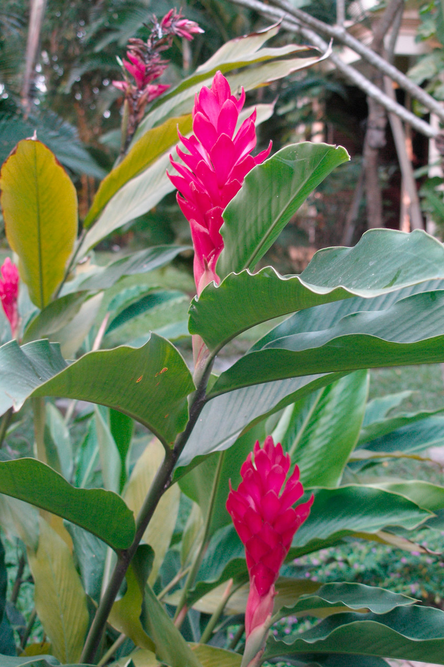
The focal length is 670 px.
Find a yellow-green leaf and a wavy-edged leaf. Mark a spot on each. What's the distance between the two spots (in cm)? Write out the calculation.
Yellow-green leaf: at (163, 507), depth ≈ 74.6 cm
Wavy-edged leaf: at (272, 201), depth ≈ 45.7 cm
Difference in the image plane ≈ 30.0 cm
Depth difference = 74.6 − 45.7 = 28.9 cm
Straight-line distance = √(difference in the image plane² + depth difference²) = √(30.0² + 28.9²) = 41.7 cm
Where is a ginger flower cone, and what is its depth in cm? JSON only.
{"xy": [212, 169], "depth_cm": 47.1}
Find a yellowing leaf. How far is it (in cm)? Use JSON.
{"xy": [58, 595], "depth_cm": 63.7}
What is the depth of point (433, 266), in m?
0.410
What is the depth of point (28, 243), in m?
0.717
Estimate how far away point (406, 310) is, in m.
0.467
